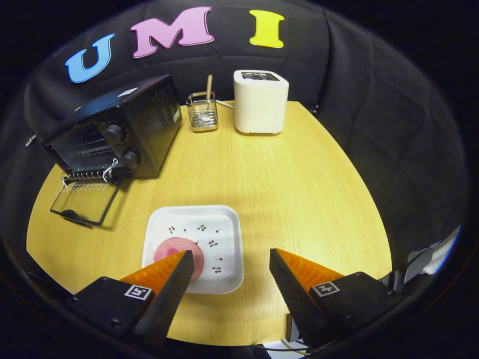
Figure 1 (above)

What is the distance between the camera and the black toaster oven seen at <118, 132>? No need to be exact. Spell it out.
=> twenty centimetres
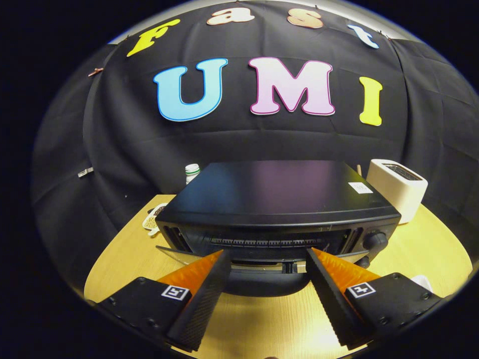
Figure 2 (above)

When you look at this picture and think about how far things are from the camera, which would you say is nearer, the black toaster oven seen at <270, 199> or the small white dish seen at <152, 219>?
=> the black toaster oven
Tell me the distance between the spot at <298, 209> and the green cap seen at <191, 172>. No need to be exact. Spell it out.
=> thirty-four centimetres
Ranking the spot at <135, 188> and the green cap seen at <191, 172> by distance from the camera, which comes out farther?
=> the spot at <135, 188>
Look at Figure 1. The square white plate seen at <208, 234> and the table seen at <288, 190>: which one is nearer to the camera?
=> the square white plate
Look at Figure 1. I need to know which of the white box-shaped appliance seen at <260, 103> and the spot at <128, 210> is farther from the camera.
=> the white box-shaped appliance seen at <260, 103>
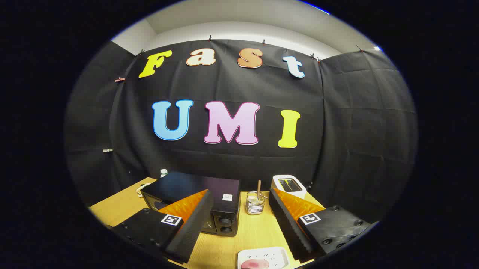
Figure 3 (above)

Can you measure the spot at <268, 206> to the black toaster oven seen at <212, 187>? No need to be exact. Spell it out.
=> thirty-four centimetres
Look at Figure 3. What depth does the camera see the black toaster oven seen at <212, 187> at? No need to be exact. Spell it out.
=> forty centimetres
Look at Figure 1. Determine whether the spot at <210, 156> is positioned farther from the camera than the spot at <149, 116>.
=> yes
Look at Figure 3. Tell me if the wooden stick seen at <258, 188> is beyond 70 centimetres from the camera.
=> no
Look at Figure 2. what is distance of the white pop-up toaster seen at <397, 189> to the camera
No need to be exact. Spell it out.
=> twenty-eight centimetres
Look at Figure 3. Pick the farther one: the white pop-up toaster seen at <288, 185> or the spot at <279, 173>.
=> the spot at <279, 173>
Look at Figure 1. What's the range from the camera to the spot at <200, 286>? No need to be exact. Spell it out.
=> seventeen centimetres
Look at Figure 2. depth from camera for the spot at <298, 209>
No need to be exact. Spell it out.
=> eighteen centimetres
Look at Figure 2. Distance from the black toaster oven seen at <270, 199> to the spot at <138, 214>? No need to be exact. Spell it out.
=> sixty-two centimetres
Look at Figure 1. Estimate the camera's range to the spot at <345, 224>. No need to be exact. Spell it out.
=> twenty-three centimetres
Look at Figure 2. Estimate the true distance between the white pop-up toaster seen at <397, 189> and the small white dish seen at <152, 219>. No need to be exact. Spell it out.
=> seventy-seven centimetres
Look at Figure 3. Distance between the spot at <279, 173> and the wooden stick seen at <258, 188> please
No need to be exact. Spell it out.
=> thirty-eight centimetres
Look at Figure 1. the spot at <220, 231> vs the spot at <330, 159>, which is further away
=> the spot at <330, 159>
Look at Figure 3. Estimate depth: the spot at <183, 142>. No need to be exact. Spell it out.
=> seventy-seven centimetres
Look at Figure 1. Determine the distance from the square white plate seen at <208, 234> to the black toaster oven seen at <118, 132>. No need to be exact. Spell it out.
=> twenty-four centimetres
